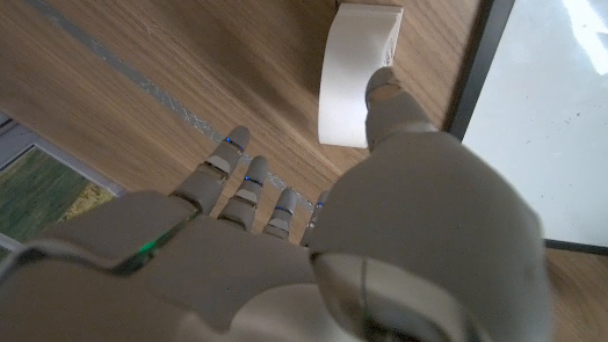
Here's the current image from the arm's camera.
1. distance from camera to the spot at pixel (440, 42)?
Somewhere near 205 millimeters.
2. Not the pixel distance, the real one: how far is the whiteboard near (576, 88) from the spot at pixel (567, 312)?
My estimate is 353 millimeters.
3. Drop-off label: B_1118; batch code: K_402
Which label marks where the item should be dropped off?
The item should be dropped off at B_1118.
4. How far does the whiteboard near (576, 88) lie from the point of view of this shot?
Close to 201 millimeters.
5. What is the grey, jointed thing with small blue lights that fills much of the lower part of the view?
It is a robotic hand.
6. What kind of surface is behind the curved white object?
A brown wood-grain surface
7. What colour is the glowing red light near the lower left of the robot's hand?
Green
